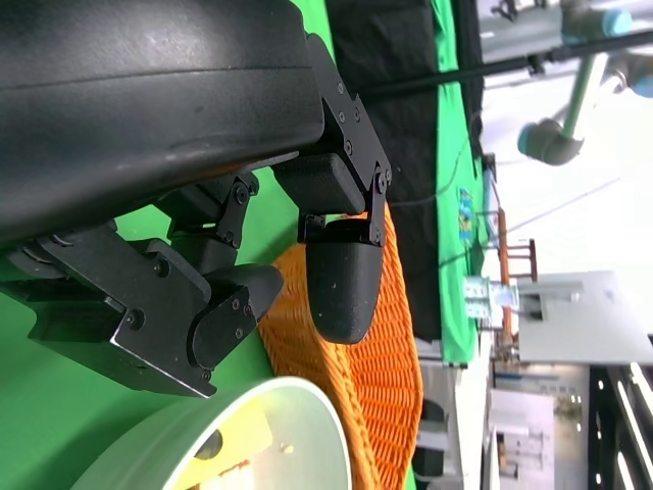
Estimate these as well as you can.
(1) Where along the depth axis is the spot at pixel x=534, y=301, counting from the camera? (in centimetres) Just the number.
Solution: 135.8
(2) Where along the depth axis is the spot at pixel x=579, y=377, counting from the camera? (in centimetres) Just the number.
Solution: 589.7
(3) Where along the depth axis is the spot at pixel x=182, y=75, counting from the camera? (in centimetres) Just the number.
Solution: 6.3
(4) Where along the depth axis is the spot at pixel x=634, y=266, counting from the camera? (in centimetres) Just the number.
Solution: 168.5
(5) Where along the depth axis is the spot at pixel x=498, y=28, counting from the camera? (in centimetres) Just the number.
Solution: 127.6
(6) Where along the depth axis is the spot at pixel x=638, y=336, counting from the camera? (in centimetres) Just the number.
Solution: 112.4
